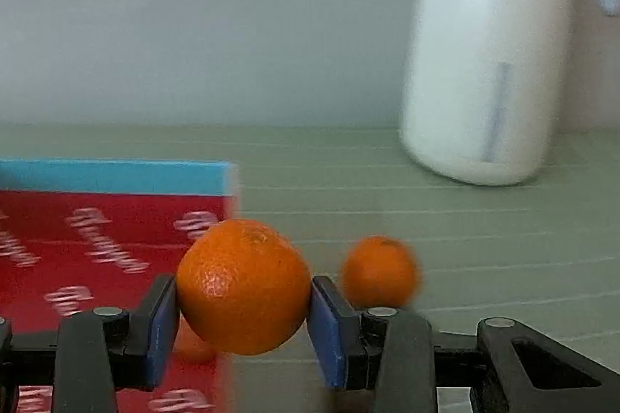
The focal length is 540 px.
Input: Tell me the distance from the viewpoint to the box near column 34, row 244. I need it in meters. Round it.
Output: 0.32
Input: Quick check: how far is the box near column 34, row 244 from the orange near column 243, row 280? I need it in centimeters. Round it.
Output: 24
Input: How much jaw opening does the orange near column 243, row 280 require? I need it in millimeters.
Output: 34
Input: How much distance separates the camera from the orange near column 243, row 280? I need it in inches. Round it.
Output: 5
